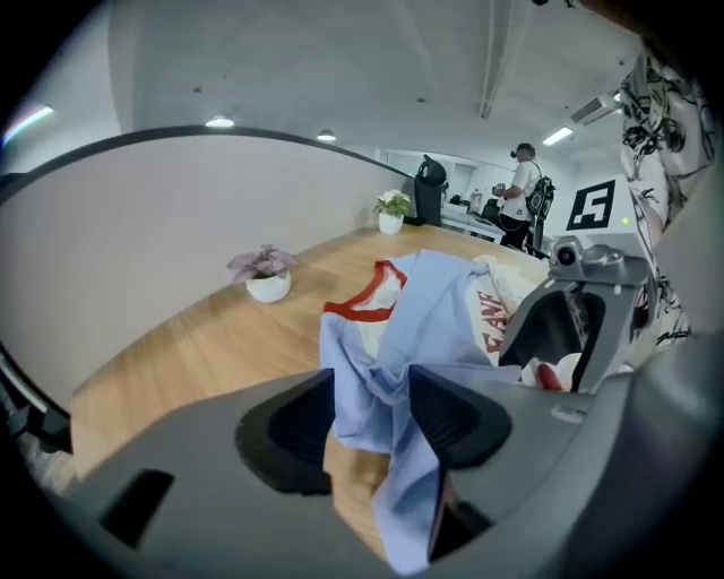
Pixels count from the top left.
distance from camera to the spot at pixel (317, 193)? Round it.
approximately 15 in

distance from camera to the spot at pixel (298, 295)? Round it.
approximately 10 in

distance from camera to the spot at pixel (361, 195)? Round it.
approximately 21 in

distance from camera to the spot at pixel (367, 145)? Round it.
approximately 178 in

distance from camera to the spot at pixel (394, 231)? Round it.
approximately 23 in

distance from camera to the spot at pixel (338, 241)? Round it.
approximately 19 in

